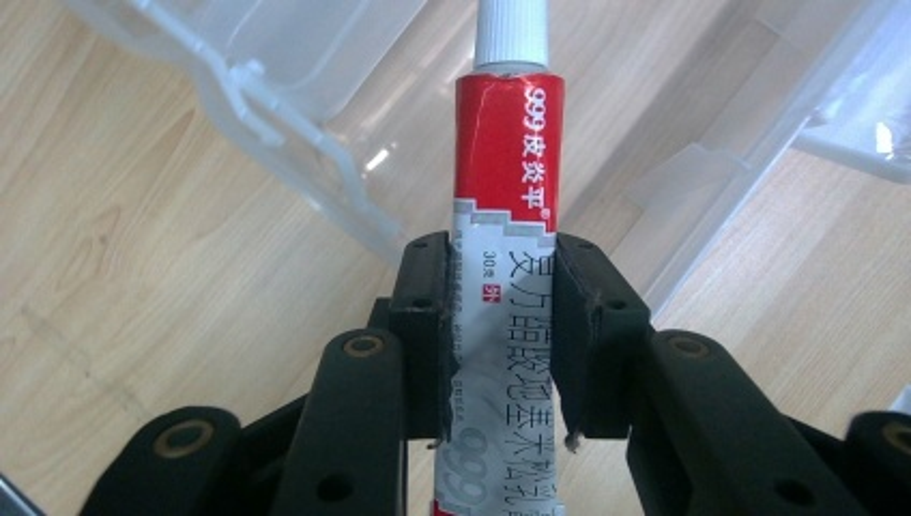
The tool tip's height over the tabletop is 0.14 m.
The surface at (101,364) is 0.00 m above the tabletop.
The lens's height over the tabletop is 0.26 m.
